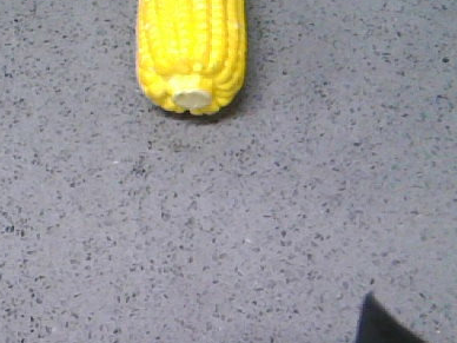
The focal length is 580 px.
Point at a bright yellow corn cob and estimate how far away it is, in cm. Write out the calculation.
Location: (192, 18)
Opposite edges: (137, 24), (244, 24)
Apparent size = 244 - 137 = 107 px
True size ~ 5.0 cm
Depth = focal length * true size / apparent size = 580 * 5.0 / 107 = 27.1 cm
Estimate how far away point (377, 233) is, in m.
0.26
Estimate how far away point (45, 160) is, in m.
0.28
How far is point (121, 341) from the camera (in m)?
0.24
